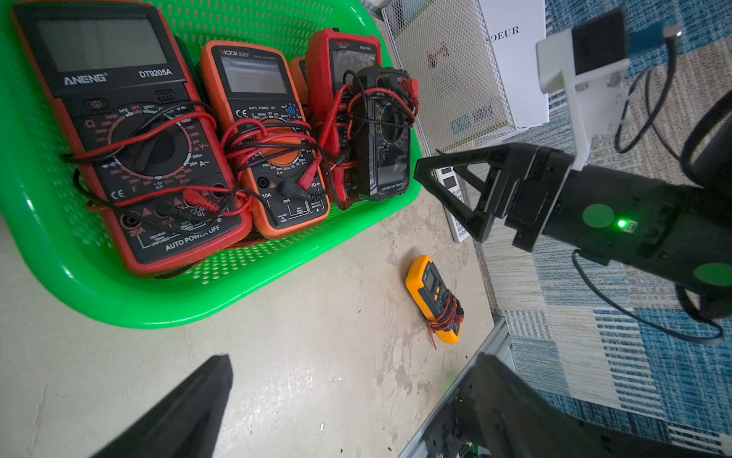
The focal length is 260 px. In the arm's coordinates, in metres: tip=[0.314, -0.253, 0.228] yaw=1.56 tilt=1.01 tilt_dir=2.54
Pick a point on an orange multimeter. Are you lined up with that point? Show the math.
Orange multimeter: at (270, 147)
Spot straight below the gripper: (210, 333)
Offset right in the image ≈ 0.001 m
Offset up in the image ≈ 0.144 m
Image right, in the arm's axes = (cos(yaw), sin(yaw)) = (cos(1.56), sin(1.56)) = (0.011, 1.000)
Image up, in the arm's axes = (-sin(yaw), cos(yaw)) = (-1.000, 0.011)
Move = offset right × image right + offset up × image up = 0.001 × (0.011, 1.000) + 0.144 × (-1.000, 0.011) = (-0.144, 0.003) m
New position = tip + move = (0.314, -0.253) + (-0.144, 0.003) = (0.170, -0.250) m
Length of the move = √((-0.144)² + 0.003²) = 0.144 m
Lined up (within 0.02 m)? 0.144 ≥ 0.02, so no
